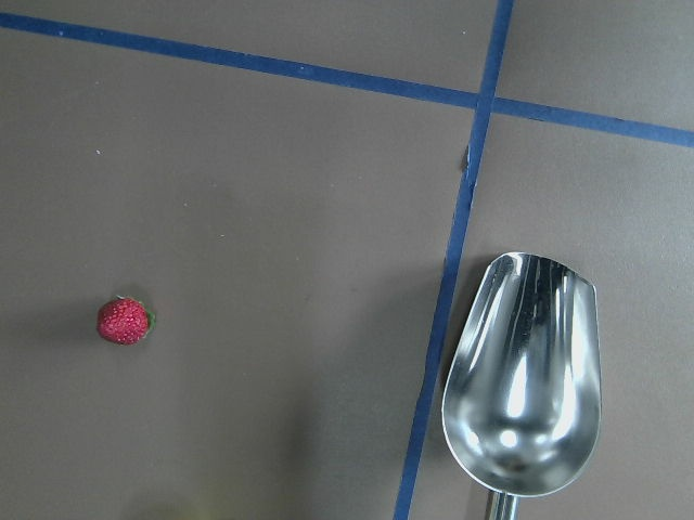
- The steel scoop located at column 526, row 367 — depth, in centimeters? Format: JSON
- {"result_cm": 32}
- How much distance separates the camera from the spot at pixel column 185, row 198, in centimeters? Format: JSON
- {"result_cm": 34}
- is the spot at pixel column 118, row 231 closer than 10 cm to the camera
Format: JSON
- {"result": false}
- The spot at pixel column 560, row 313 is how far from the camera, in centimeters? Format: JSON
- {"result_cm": 32}
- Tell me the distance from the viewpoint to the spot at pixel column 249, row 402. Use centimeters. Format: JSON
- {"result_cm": 35}
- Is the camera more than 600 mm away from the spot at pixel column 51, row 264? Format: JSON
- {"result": false}
